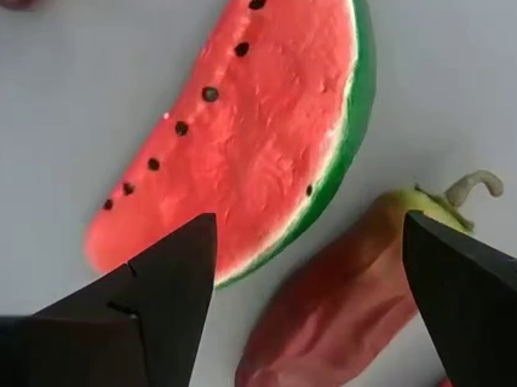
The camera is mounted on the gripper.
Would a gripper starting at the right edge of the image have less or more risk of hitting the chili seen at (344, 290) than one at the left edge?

More

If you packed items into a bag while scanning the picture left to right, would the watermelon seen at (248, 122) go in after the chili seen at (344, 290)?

No

